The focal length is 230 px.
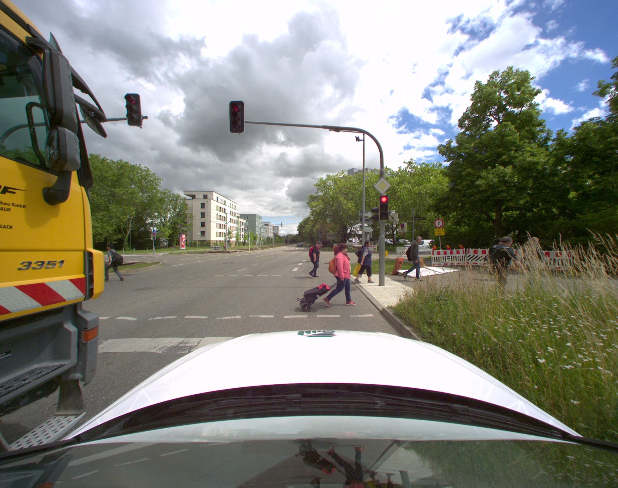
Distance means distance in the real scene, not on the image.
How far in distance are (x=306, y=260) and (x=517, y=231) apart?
1510 cm

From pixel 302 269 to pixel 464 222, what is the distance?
14996mm

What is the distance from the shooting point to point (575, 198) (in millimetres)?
11805

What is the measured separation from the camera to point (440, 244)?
1893 cm

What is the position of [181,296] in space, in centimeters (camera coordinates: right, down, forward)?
(-388, 157, 682)

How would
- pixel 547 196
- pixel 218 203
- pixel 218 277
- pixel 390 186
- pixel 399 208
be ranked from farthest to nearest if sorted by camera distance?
pixel 218 203
pixel 399 208
pixel 547 196
pixel 218 277
pixel 390 186

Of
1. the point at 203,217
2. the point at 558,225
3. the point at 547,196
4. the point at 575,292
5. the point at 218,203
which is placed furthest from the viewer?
the point at 218,203

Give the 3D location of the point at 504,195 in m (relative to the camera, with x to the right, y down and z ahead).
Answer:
(10.00, -2.46, 12.13)

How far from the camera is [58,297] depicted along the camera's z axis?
1510 millimetres

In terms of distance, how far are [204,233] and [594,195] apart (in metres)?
76.7

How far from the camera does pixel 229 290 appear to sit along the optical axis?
7635mm

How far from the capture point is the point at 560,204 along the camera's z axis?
11.8 m

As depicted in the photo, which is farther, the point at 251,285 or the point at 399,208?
the point at 399,208

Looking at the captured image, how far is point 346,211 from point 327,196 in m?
5.33

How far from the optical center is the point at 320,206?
41.7 m

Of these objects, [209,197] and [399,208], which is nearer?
[399,208]

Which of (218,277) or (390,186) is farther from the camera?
(218,277)

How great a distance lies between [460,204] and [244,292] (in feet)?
60.5

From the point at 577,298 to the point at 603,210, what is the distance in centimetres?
1142

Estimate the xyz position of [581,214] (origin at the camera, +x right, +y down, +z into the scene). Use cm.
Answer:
(1394, -145, 1201)

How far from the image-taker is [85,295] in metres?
1.72

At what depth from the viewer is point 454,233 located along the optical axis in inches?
770

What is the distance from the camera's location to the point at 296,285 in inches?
336
